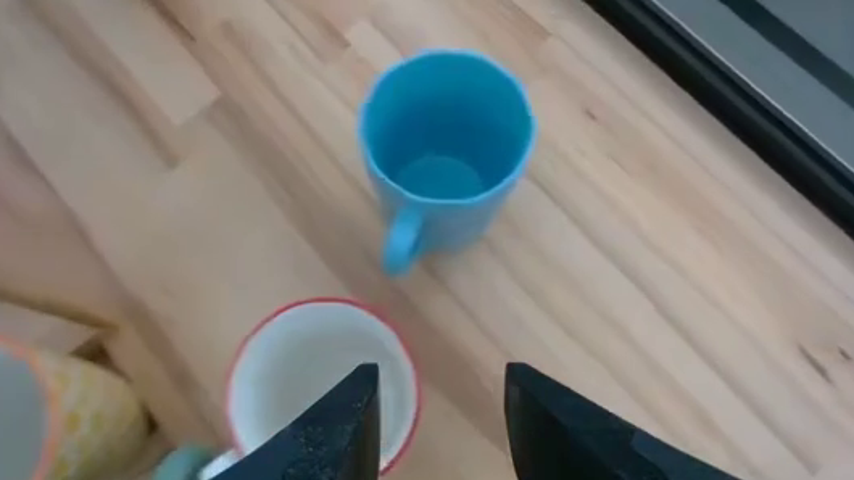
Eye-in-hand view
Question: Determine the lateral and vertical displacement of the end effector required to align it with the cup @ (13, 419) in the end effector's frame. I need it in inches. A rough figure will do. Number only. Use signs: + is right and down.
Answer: (-8, 4)

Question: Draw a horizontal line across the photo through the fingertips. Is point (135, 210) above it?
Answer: Yep

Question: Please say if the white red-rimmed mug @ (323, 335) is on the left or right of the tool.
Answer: left

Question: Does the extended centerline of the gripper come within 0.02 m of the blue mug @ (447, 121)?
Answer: Nope

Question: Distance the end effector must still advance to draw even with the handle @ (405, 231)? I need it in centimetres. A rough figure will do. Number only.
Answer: 16

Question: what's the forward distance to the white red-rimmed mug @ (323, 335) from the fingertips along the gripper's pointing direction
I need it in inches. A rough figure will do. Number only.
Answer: 4

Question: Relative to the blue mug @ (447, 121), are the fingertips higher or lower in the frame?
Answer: Lower

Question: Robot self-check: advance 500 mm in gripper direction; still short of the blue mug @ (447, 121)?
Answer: Nope

